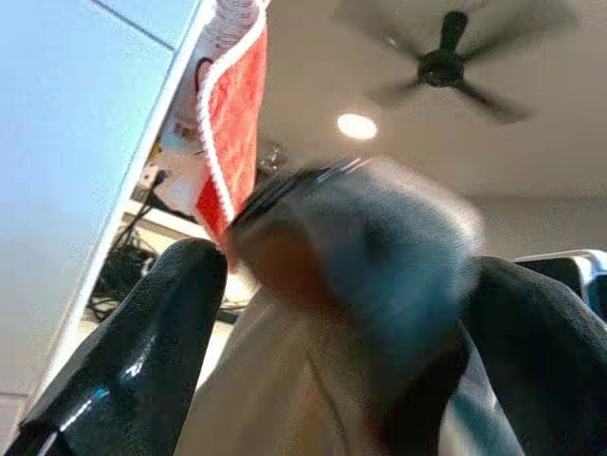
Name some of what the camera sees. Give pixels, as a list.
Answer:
- ceiling fan [446,62]
- round lamp [358,126]

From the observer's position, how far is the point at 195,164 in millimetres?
394

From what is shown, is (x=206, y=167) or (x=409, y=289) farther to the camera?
(x=206, y=167)

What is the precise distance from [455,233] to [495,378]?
0.03 metres

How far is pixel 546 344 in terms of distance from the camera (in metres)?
0.07

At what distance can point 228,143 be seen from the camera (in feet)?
1.30

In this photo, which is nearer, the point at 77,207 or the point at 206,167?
the point at 77,207

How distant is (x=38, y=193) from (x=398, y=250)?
284 mm

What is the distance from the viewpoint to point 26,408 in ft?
0.91

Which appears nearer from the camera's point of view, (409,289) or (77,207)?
(409,289)

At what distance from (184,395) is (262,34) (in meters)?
0.43

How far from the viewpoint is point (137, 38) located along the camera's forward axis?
0.961 feet

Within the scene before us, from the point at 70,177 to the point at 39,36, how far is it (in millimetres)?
96

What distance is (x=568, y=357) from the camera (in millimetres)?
63

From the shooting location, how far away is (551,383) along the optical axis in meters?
0.07

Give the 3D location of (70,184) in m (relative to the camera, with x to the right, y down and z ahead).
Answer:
(-0.172, -0.034, 0.277)

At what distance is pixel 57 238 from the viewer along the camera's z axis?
0.903 ft

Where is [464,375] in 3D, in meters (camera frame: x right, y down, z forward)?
(0.033, 0.030, 0.079)
